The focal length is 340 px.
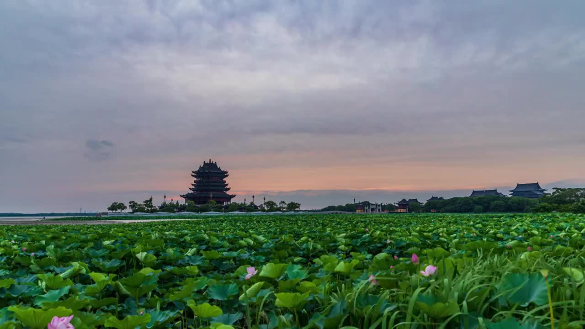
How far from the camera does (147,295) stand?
2.75 meters

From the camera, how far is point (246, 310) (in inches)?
80.0

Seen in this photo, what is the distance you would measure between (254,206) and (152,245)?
64.5m

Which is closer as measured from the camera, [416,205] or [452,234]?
[452,234]

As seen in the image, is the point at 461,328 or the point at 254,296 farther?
the point at 254,296

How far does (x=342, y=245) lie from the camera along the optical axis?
4730mm

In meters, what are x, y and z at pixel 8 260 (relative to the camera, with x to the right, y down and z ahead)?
(-3.58, 1.21, 4.34)

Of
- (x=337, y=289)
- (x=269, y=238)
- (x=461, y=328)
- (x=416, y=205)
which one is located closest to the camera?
(x=461, y=328)

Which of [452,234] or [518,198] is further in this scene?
[518,198]

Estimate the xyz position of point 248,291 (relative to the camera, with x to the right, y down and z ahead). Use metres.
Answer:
(-0.27, 0.77, 2.09)

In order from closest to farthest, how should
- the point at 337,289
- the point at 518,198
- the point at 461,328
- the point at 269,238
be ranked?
the point at 461,328, the point at 337,289, the point at 269,238, the point at 518,198

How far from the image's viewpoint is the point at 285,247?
4613 millimetres

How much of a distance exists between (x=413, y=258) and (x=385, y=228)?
470cm

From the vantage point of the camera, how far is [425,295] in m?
1.69

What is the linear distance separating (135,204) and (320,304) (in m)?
70.5

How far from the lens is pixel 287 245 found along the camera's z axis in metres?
4.89

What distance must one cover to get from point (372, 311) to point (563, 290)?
1.13 m

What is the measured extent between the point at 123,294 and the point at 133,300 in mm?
180

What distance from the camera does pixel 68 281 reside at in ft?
8.04

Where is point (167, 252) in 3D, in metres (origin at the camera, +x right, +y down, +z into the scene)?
(-1.45, 1.02, 3.98)

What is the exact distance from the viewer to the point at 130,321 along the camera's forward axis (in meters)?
1.64

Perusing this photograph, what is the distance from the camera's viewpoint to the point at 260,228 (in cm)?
859

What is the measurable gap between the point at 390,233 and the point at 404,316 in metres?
4.78
